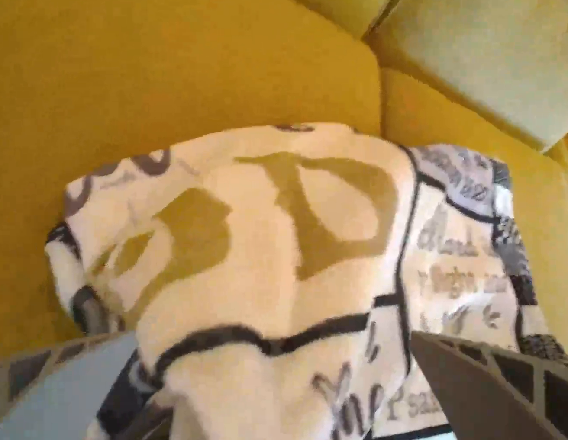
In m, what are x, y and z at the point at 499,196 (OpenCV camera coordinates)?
(0.319, -0.035, 0.609)

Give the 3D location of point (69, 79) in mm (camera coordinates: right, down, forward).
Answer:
(-202, -134, 376)

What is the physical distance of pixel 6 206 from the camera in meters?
0.312

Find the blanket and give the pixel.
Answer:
(259, 302)

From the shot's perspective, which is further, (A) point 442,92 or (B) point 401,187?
(A) point 442,92

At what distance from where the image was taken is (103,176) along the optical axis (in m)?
0.310

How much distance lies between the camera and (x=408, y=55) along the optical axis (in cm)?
79.6

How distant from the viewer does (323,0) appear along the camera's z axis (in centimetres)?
67.6

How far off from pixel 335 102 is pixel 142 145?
0.952 ft

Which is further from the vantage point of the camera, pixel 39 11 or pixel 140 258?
pixel 39 11

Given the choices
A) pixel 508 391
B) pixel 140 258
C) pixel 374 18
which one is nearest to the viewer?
pixel 508 391

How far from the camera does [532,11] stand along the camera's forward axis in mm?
740

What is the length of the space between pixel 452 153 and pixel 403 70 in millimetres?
358

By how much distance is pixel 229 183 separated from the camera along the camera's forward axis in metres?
0.297

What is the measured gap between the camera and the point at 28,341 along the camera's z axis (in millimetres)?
290

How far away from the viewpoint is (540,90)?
858 millimetres

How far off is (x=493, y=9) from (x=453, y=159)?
0.417m

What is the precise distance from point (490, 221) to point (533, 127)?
499mm
